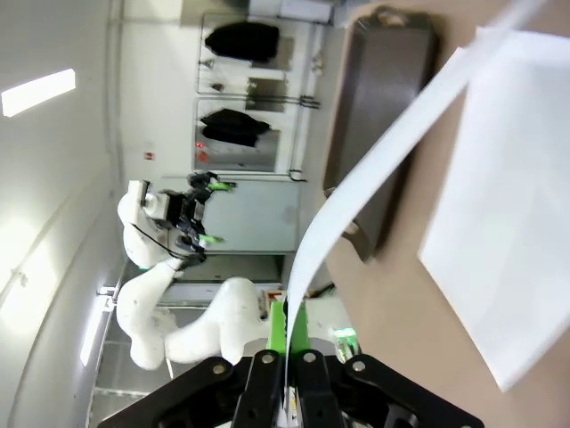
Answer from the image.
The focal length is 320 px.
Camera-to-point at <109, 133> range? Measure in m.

The camera depth at the point at <109, 133> is 3.60 metres.

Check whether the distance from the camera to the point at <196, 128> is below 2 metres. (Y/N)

N

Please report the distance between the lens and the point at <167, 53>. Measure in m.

The point at <167, 53> is at a depth of 3.30 metres.

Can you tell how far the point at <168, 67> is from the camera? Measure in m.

The estimated depth of the point at <168, 67> from the camera is 3.40 metres.

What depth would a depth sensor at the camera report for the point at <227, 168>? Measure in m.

In this image, the depth of the point at <227, 168> is roughly 4.33 metres.

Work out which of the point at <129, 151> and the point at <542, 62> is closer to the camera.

For the point at <129, 151> versus the point at <542, 62>, closer to the camera is the point at <542, 62>.

